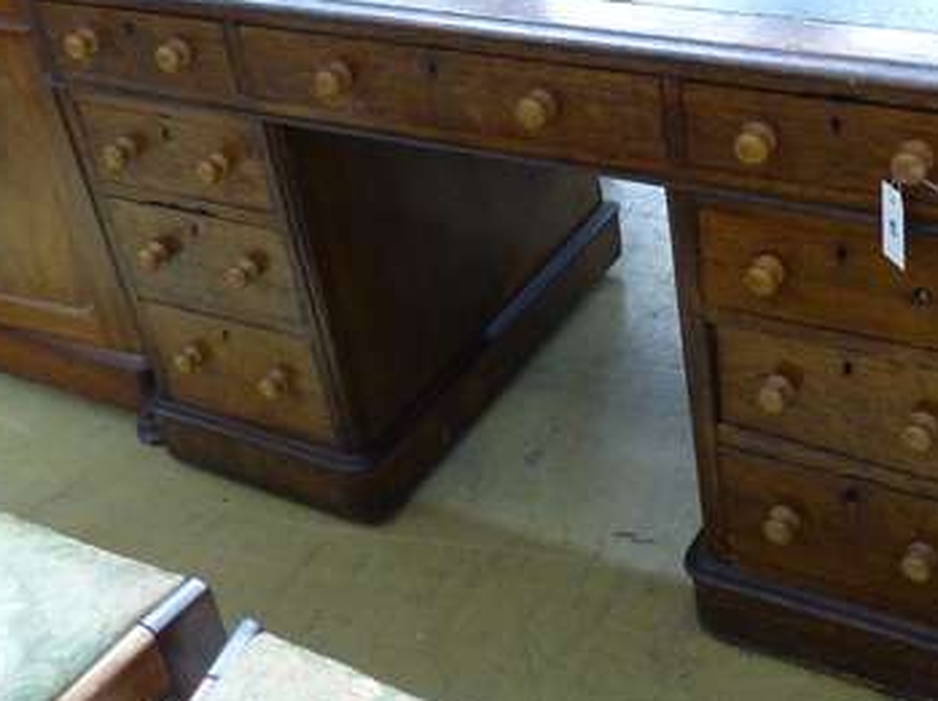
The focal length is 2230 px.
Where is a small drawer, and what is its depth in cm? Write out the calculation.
Location: (460, 98)
Edges: (245, 60), (659, 130)
Apparent size = √((659 - 245)² + (130 - 60)²) = 420 px
True size ≈ 42.5 cm
Distance = focal length × true size / apparent size = 2230 × 42.5 / 420 = 225.7 cm
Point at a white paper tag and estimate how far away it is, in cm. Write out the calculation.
Location: (893, 226)
Edges: (890, 183), (901, 269)
Apparent size = √((901 - 890)² + (269 - 183)²) = 87 px
True size ≈ 8.0 cm
Distance = focal length × true size / apparent size = 2230 × 8.0 / 87 = 205.1 cm
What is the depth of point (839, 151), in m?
2.075
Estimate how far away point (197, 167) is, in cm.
254.4
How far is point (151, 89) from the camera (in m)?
2.492
